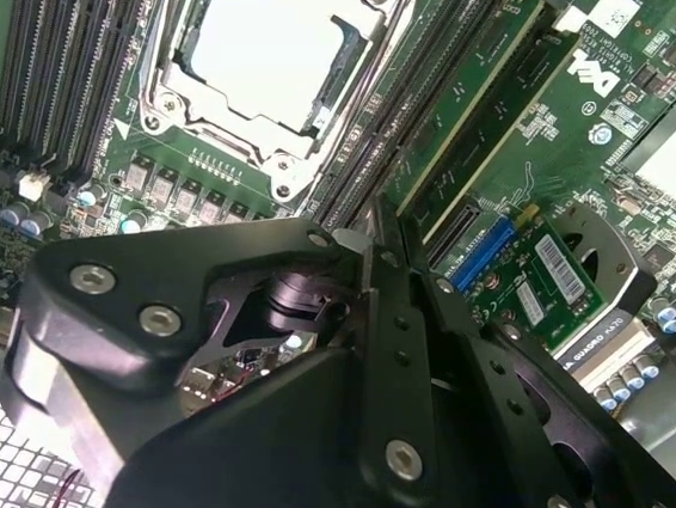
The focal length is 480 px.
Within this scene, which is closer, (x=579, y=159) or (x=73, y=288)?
(x=73, y=288)

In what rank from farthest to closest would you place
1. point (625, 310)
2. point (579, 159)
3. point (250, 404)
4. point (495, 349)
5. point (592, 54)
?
point (579, 159), point (592, 54), point (625, 310), point (495, 349), point (250, 404)

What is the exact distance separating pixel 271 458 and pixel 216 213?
14.7 cm

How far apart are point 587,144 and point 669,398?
139 millimetres

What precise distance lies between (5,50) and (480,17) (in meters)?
0.167

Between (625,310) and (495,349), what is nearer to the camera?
(495,349)

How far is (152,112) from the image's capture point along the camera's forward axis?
7.06 inches

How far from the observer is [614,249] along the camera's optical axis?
13.9 cm

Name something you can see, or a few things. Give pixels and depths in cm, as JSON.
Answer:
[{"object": "square processor", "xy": [265, 46], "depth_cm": 15.9}]

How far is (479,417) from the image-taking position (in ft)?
0.275

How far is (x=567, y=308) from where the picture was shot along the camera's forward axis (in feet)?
0.463

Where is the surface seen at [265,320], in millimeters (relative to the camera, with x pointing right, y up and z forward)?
(-17, -16, 111)

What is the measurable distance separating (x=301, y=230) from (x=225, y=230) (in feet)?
0.071

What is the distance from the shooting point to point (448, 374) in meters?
0.101

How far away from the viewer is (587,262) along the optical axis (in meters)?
0.149

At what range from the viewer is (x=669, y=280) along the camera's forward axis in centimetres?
20.7

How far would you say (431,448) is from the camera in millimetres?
69

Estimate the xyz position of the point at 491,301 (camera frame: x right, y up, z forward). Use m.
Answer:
(0.059, -0.018, 0.180)
